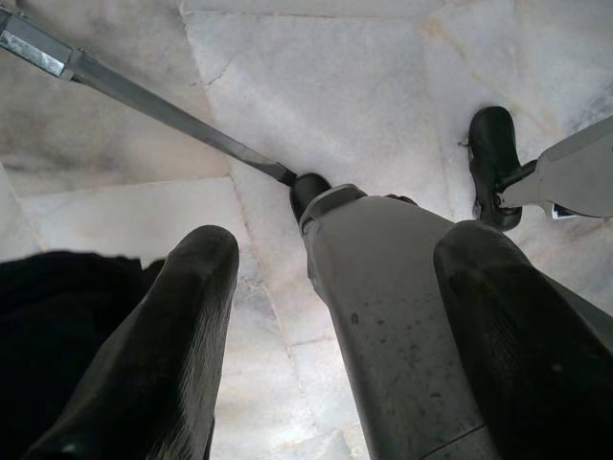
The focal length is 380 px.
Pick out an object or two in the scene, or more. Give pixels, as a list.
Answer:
- silver metal rack leg (158,117)

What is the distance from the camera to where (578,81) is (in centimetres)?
57.8

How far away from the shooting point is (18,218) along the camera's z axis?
558 millimetres

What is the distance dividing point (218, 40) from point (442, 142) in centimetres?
35.8

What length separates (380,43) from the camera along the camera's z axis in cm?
54.2

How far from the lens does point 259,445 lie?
0.67 metres

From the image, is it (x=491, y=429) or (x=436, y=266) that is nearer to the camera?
(x=491, y=429)

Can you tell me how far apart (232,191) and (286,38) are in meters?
0.23

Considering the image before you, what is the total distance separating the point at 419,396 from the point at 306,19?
0.55 meters

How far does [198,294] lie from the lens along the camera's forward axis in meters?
0.07

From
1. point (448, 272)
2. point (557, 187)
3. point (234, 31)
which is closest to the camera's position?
point (448, 272)

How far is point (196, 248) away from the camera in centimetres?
8.4

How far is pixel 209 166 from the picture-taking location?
56.4cm

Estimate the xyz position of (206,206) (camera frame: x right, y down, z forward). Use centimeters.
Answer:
(-15.2, -3.7, 57.5)

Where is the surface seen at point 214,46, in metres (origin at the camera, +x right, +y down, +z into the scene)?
(-0.129, -0.254, 0.524)

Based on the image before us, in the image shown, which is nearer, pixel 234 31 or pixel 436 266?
pixel 436 266

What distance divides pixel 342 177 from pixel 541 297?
0.53 m

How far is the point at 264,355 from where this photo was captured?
2.080ft
